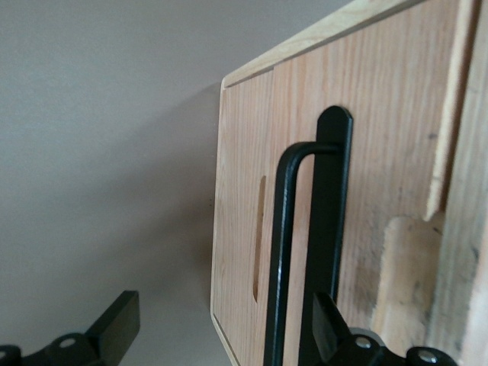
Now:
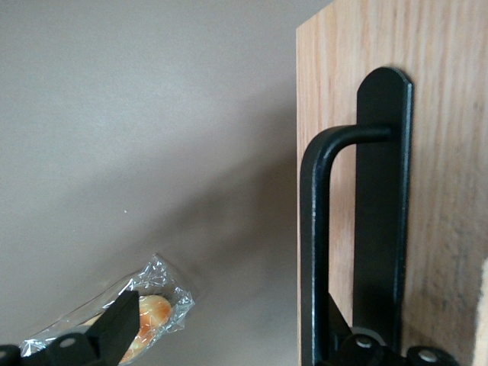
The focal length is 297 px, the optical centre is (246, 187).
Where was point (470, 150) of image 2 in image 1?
moved
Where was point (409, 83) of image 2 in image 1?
moved
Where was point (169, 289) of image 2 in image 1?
out of view
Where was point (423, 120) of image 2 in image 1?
moved
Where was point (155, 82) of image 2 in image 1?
out of view
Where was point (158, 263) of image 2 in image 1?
out of view
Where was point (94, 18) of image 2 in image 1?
out of view
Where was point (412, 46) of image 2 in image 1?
moved
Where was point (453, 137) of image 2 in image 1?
moved
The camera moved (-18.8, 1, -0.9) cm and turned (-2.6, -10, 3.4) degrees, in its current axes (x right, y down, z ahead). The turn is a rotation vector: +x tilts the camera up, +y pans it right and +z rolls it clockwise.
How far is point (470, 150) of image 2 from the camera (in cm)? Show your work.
In image 1: it moved, so can't triangulate
Estimated depth ≈ 8.8 cm
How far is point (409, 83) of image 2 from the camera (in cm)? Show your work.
In image 1: it moved, so can't triangulate
Estimated depth ≈ 10.3 cm
